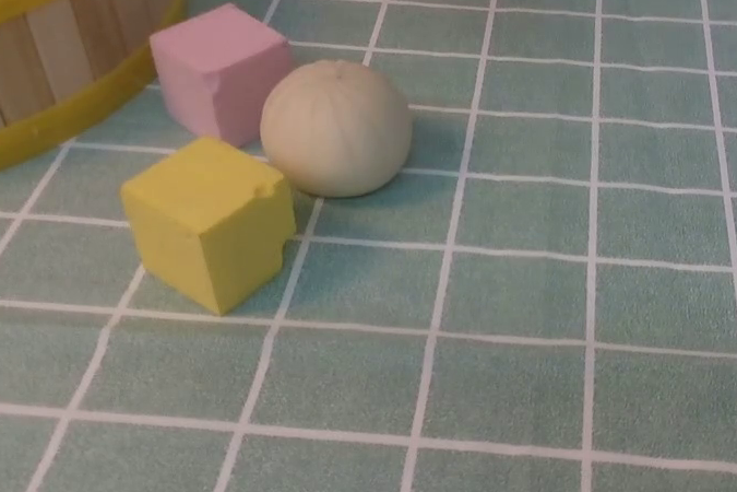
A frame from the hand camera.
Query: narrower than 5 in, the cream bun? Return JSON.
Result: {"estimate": true}
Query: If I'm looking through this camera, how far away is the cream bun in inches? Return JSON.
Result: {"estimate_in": 13.1}
